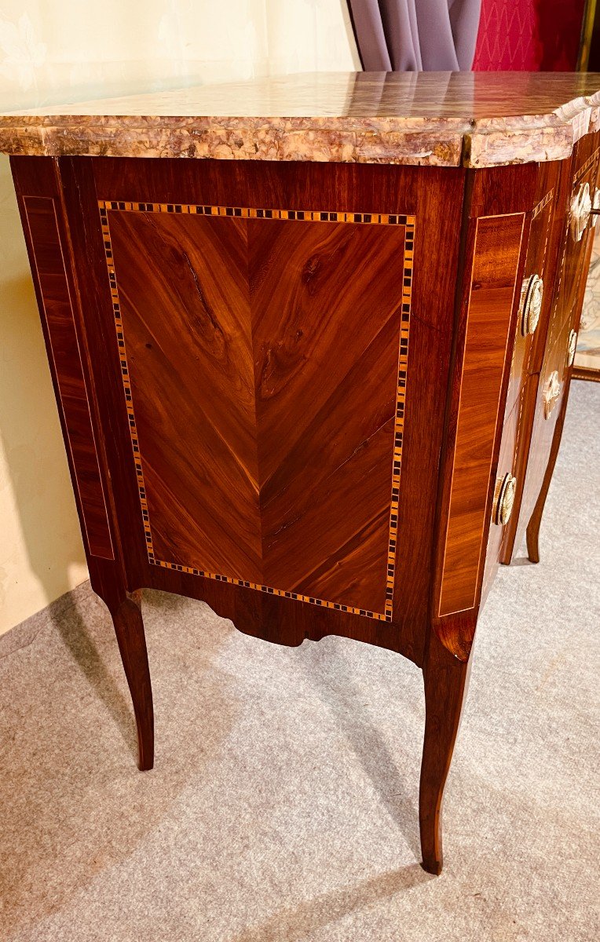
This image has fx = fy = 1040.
* **the inlaid rectangular panel seen at <267, 391> distance from viewpoint:** 1162 millimeters
* **the brass hardware seen at <532, 304> distance from viewpoint:** 1130 millimeters
* **the mahogany side panel seen at <422, 362> distance from viewpoint:** 1077 millimeters
* **the cabriole leg seen at <438, 741> distance from viewpoint:** 1273 millimeters
* **the marquetry inlay border seen at <400, 375> distance from viewpoint:** 1092 millimeters
